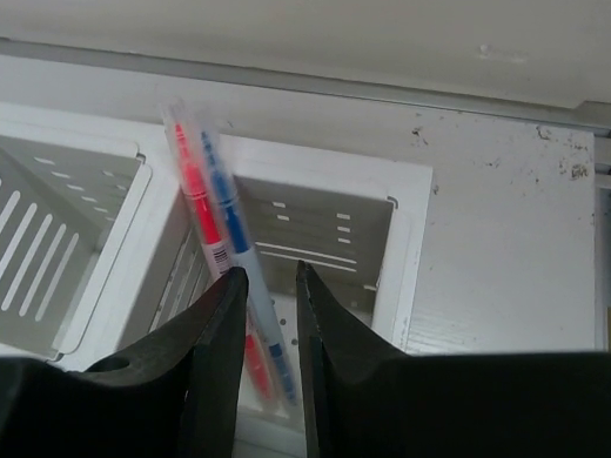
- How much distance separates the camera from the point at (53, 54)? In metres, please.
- 0.387 metres.
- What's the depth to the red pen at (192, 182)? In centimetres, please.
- 15.9 centimetres.
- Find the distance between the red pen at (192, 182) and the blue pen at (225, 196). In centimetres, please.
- 1.2 centimetres.
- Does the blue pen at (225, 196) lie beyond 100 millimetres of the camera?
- Yes.
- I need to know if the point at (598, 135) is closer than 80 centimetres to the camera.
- Yes.
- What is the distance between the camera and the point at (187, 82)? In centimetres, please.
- 35.4 centimetres.
